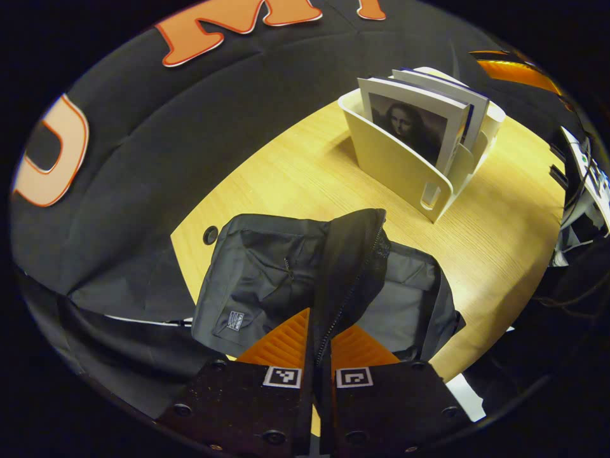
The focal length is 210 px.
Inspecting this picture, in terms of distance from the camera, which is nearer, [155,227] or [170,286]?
[155,227]

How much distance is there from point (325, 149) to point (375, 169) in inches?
6.73

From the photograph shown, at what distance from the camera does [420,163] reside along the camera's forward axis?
22.8 centimetres

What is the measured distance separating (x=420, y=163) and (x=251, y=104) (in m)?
0.399

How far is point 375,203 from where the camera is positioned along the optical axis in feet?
1.241

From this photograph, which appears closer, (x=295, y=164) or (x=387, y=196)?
(x=387, y=196)

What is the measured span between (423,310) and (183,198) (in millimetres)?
623

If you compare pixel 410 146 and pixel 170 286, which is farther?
pixel 170 286

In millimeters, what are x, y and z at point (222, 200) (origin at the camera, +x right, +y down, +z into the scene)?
(-229, -89, 523)

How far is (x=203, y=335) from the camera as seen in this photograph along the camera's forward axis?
0.269 metres

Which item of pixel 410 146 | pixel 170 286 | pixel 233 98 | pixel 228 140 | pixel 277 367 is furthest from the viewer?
pixel 170 286

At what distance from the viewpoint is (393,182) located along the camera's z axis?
1.141ft

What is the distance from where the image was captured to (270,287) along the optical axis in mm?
311

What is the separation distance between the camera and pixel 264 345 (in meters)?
0.090

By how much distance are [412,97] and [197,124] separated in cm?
41.0

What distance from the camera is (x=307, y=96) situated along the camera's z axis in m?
0.457

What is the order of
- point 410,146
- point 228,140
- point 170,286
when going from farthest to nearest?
1. point 170,286
2. point 228,140
3. point 410,146

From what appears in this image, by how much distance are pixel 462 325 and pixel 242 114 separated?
66.8cm

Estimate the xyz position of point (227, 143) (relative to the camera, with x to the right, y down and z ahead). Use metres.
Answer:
(-0.199, -0.246, 0.447)

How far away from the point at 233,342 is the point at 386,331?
9.48 inches

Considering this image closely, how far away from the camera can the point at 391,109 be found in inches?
8.75

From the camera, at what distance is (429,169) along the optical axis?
22.0cm

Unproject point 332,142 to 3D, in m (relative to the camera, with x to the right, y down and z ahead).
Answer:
(0.069, -0.251, 0.474)
